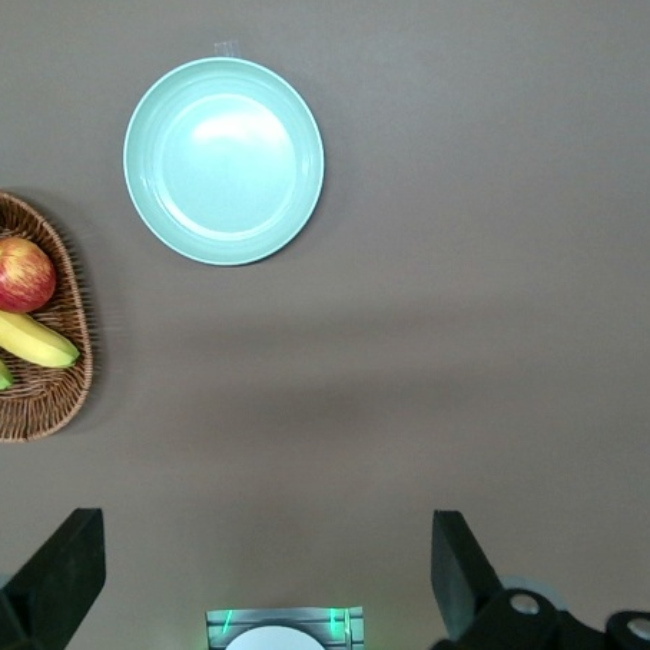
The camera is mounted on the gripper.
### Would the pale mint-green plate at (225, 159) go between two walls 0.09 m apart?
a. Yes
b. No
b

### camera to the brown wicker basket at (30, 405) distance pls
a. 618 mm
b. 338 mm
a

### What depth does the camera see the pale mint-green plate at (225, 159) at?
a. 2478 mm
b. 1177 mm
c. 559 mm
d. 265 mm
c

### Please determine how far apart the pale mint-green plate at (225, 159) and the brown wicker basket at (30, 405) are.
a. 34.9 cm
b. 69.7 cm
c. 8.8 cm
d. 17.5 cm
a

